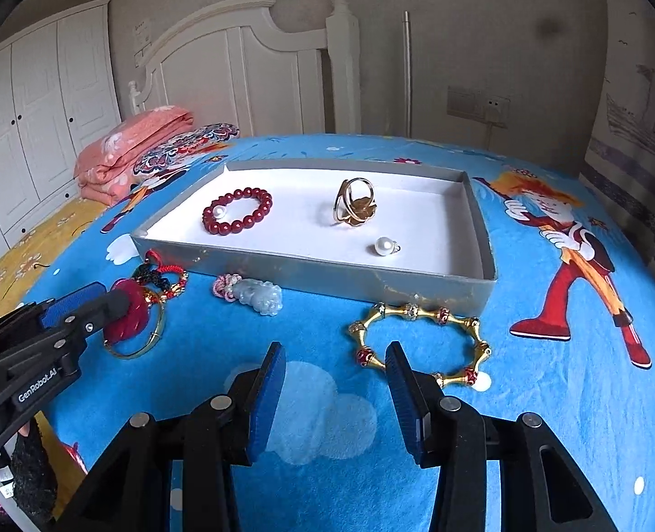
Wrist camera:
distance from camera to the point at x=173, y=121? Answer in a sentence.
The z-distance from the camera to the point at x=173, y=121 is 102 cm.
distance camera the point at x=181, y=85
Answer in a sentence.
In this image, the depth of the point at x=181, y=85 is roughly 102 cm.
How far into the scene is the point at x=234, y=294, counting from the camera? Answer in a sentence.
The point at x=234, y=294 appears at a camera distance of 18 cm.
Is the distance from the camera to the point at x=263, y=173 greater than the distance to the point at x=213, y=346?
yep
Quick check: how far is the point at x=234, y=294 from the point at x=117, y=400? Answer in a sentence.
The direct distance between the point at x=234, y=294 and the point at x=117, y=400 works out to 11 cm.
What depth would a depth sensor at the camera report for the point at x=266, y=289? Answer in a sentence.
Along the camera's viewing axis, the point at x=266, y=289 is 18 cm out.
